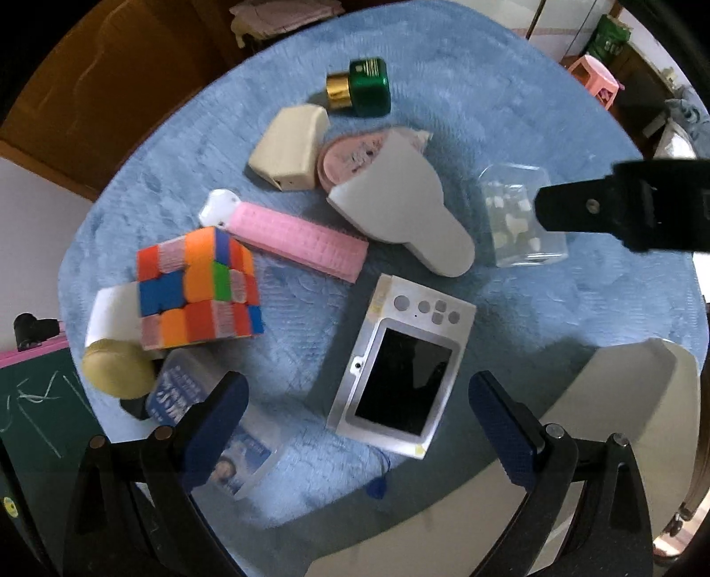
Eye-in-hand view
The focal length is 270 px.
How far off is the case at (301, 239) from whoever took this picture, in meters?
0.142 meters
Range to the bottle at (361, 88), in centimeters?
14.4 centimeters
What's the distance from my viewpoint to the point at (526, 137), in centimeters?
15.8 centimeters
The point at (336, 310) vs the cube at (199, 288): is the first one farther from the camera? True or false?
true
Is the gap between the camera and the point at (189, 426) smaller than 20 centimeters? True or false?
true
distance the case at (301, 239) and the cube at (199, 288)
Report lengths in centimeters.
5.9 centimeters
